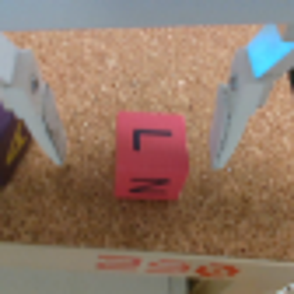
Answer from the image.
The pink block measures 1.3 inches across.
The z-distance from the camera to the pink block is 6.9 inches.
